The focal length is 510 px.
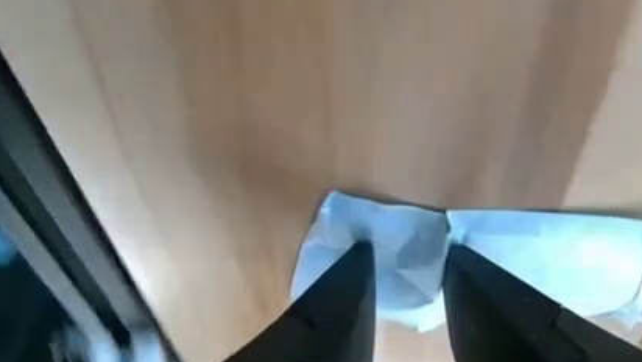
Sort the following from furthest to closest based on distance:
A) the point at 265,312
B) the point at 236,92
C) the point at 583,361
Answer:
the point at 265,312 > the point at 236,92 > the point at 583,361

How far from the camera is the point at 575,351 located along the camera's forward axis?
5.8cm

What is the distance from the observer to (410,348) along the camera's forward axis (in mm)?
125

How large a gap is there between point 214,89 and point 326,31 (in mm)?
20

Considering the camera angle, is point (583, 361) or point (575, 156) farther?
point (575, 156)

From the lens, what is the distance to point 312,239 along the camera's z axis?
0.10 meters

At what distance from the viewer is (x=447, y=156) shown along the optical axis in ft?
0.27

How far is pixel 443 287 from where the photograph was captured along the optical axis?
0.10 metres

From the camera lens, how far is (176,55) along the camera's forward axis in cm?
7.5

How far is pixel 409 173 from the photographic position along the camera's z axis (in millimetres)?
87

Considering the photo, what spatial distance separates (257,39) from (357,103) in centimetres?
1.7

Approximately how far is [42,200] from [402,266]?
0.07m

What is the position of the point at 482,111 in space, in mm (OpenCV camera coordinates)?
(25, -11, 76)

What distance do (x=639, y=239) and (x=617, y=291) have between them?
0.054 ft

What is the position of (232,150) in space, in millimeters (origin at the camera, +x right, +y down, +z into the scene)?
(-15, -5, 87)

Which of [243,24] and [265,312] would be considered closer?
[243,24]

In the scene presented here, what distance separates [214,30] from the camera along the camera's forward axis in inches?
2.81

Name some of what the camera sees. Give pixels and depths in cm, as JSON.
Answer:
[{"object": "crumpled white wrapper", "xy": [544, 261], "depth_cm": 9.9}]
